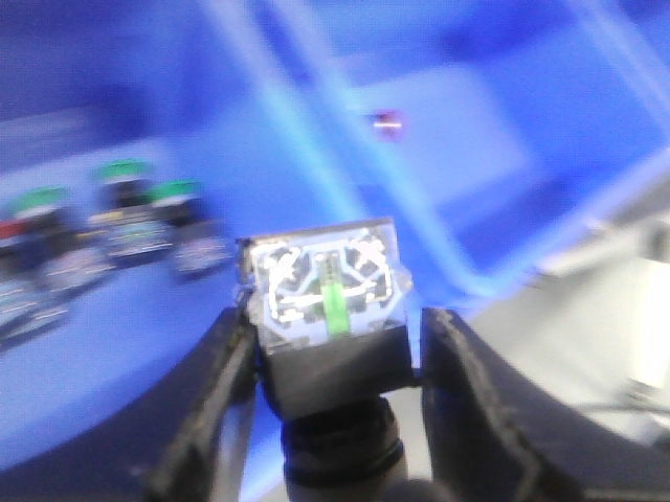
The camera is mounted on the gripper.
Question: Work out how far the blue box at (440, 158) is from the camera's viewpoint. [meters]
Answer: It's roughly 0.63 meters from the lens.

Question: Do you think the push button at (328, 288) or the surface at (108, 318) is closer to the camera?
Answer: Pretty sure it's the push button at (328, 288).

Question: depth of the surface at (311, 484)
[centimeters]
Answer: Its depth is about 9 centimeters.

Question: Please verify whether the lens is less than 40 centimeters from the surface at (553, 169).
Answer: No.

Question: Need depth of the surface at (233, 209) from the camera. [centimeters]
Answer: Depth: 39 centimeters.

